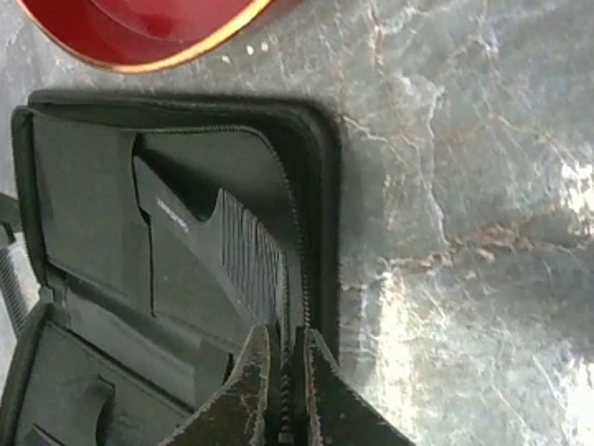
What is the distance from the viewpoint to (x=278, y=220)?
0.647 ft

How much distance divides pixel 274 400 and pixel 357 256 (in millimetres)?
94

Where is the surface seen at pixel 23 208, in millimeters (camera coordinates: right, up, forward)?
(-144, 7, 341)

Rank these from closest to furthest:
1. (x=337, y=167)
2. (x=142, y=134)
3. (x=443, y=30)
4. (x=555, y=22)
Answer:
1. (x=555, y=22)
2. (x=443, y=30)
3. (x=337, y=167)
4. (x=142, y=134)

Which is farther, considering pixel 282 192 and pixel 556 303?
pixel 282 192

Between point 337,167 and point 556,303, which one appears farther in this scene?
point 337,167

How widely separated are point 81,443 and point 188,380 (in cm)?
8.6

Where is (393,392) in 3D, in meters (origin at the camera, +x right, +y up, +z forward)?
(0.028, -0.050, 0.188)

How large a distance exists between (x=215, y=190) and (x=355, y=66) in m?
0.07

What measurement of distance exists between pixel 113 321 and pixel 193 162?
10.6cm

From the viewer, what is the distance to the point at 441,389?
0.572 ft

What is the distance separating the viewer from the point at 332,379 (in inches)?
4.32

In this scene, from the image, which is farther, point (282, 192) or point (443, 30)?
point (282, 192)

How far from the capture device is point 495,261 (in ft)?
0.51

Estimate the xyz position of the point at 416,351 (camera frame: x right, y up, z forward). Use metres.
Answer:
(0.033, -0.036, 0.179)

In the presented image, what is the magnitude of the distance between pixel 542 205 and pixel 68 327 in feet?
0.85

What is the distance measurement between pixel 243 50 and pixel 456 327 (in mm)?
112

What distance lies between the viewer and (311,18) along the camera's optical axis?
18.9 cm

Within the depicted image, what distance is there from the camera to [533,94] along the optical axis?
0.14 meters

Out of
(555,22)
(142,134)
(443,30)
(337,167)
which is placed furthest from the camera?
(142,134)

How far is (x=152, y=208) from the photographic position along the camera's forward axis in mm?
256

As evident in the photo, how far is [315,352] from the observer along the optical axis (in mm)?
126

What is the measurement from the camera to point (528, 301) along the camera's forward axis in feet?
0.50
